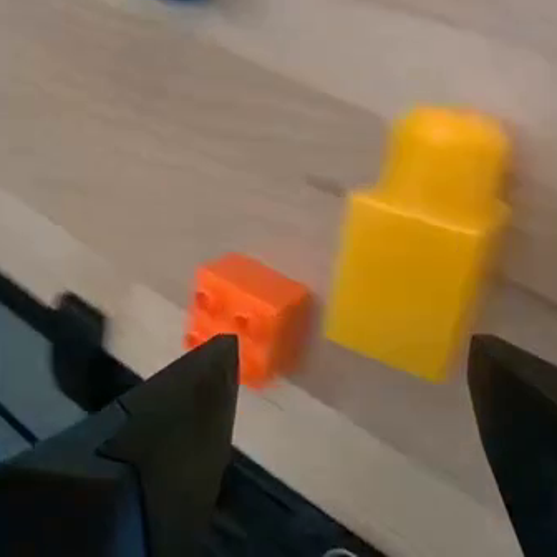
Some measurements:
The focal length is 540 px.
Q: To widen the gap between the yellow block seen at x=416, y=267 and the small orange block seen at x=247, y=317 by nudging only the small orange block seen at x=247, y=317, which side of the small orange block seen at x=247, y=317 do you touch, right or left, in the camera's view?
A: Right
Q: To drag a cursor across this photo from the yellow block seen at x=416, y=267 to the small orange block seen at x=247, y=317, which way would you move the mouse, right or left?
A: Left
